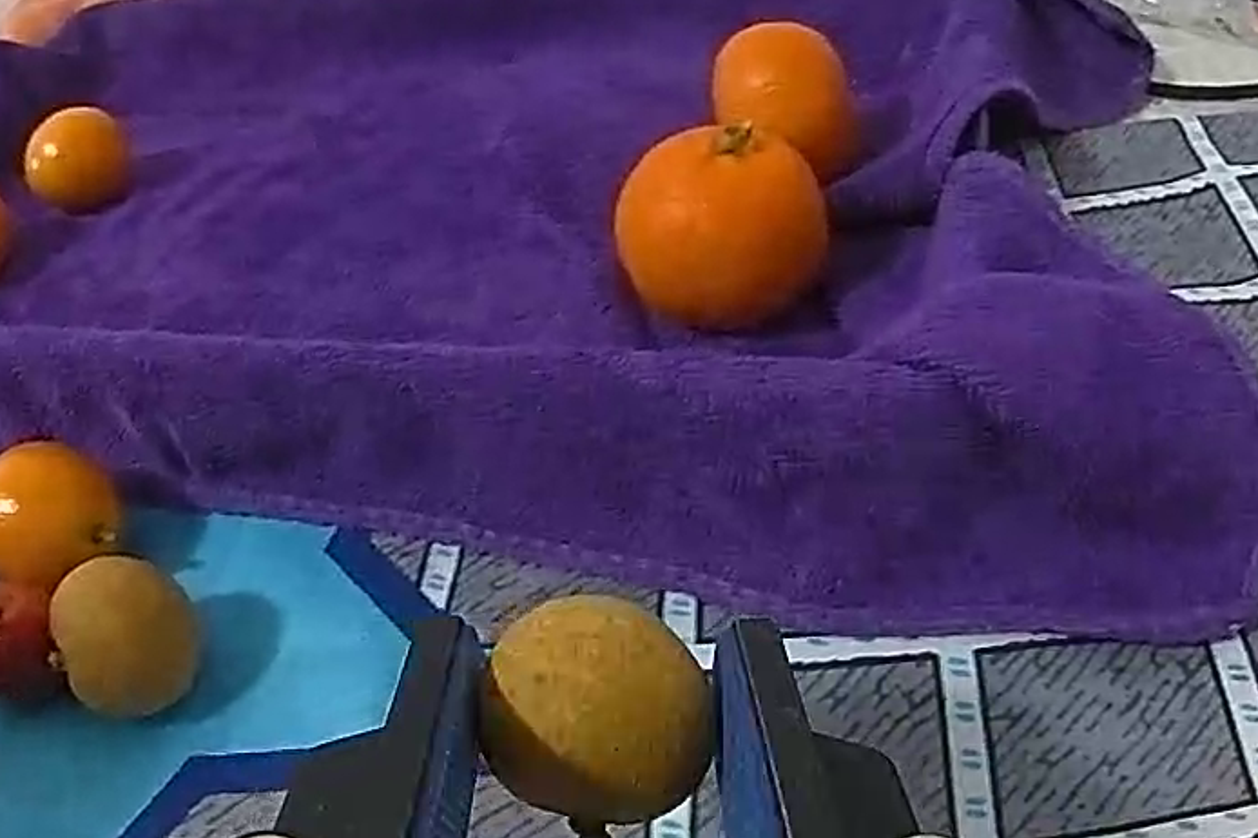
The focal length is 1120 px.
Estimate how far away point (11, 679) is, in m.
0.18
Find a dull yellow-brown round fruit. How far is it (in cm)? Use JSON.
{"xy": [600, 708], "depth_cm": 10.6}
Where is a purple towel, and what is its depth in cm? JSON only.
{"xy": [397, 292], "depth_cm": 25.6}
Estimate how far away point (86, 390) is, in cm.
20.5
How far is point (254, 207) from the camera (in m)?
0.30
